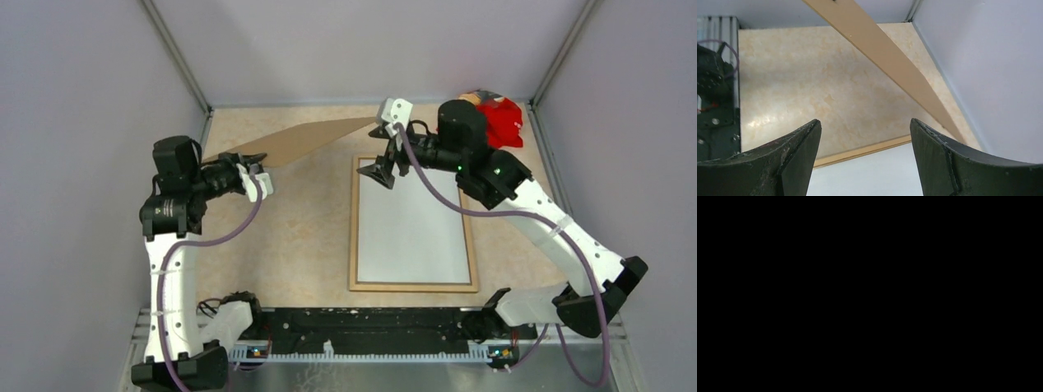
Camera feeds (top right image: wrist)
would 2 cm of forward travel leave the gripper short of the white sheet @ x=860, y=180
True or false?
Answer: true
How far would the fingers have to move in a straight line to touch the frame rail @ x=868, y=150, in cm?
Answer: It's 37.6 cm.
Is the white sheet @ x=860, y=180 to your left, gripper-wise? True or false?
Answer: true
